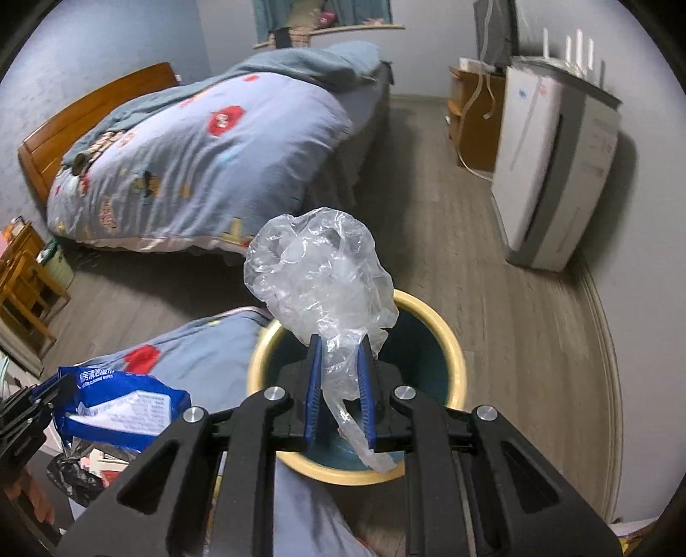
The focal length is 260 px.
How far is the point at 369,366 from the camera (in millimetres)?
92

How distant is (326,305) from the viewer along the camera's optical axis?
117mm

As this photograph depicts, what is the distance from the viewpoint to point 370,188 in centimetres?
104.0

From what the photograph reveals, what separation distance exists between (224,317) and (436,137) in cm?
162.2

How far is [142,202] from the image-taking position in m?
0.545

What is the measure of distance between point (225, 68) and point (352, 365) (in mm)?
3663

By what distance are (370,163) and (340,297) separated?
124.8cm

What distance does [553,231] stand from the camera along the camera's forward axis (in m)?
0.558

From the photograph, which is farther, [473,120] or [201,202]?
[473,120]

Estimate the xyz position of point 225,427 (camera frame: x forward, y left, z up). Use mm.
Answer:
(64, 34, -43)

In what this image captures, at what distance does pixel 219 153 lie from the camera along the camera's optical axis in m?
0.372

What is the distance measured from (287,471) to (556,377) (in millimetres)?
630

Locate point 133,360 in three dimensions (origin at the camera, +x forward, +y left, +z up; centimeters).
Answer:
(34.3, 36.3, -14.1)

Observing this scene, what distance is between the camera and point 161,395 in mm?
165

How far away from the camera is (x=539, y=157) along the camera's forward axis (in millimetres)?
450

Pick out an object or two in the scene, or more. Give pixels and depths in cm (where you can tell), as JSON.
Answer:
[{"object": "white appliance", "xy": [549, 172], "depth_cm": 44.8}, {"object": "wrapper", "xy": [124, 403]}, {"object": "crumpled clear plastic bag", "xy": [317, 274]}, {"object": "wooden chair", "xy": [26, 283]}]

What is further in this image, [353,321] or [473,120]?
[473,120]

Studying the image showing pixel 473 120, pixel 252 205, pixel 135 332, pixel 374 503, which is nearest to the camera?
pixel 252 205
